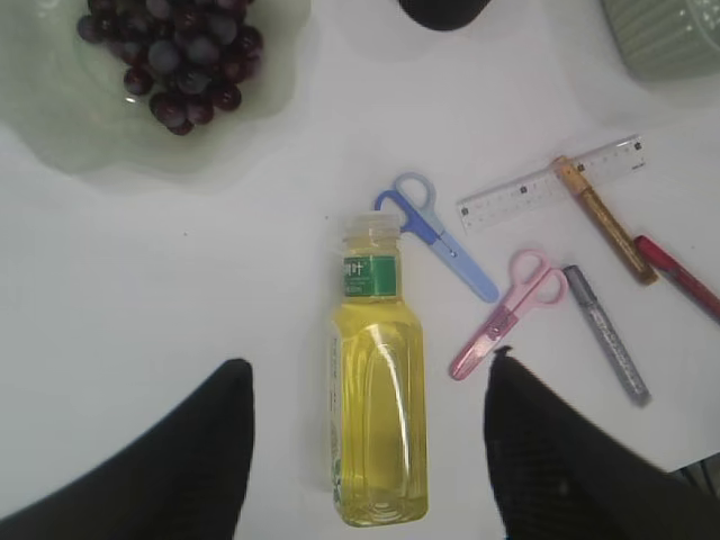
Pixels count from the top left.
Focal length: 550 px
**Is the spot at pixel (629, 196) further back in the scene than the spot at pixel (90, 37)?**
Yep.

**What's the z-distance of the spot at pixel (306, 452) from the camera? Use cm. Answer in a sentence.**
In camera coordinates, the spot at pixel (306, 452) has a depth of 41 cm.

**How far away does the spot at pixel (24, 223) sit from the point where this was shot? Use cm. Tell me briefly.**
The depth at the spot at pixel (24, 223) is 38 cm.

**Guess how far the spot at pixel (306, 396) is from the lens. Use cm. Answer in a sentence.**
Measured from the camera, the spot at pixel (306, 396) is 41 cm away.

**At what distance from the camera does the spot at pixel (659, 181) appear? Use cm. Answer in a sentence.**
The range from the camera to the spot at pixel (659, 181) is 47 cm.

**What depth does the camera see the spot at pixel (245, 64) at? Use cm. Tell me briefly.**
The depth at the spot at pixel (245, 64) is 35 cm.

